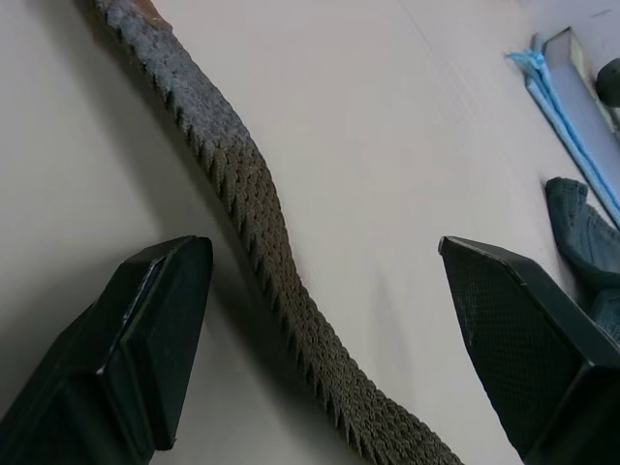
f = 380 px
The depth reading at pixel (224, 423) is 3.4 inches.
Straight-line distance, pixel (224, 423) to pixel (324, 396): 1.0 inches.
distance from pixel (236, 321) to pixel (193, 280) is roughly 0.8 inches
